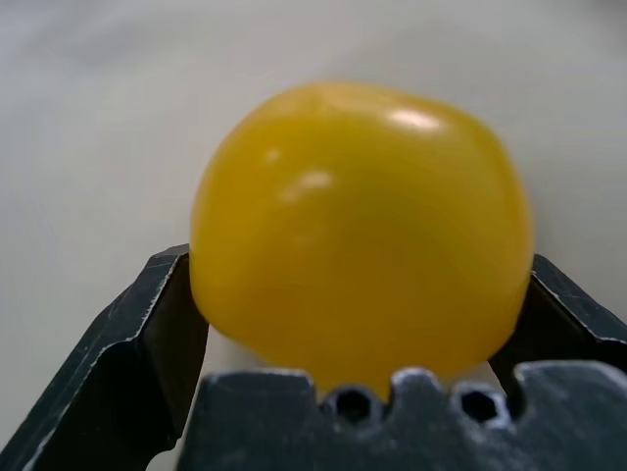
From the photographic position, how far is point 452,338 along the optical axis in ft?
0.21

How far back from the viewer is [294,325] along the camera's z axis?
6.6cm

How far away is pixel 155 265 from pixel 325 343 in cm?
3.7

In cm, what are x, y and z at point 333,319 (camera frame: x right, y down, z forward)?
(0.4, 1.4, 6.4)

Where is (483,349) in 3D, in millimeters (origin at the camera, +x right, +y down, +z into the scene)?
(31, 21, 69)

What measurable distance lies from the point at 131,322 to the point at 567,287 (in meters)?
0.07

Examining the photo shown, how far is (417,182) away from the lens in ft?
0.20

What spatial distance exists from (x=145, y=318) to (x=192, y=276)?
0.01 m

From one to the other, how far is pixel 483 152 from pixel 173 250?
0.07 meters

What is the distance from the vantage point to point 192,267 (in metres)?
0.07

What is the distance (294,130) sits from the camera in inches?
2.58

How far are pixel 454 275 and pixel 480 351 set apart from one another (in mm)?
18

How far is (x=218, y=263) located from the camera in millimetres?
67

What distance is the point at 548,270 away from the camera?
72mm

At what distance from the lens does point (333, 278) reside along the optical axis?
0.06m

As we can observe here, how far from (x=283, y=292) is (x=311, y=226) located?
1.2 cm

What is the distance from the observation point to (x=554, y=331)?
65mm

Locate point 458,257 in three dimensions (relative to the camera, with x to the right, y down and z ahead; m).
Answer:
(0.023, 0.004, 0.061)
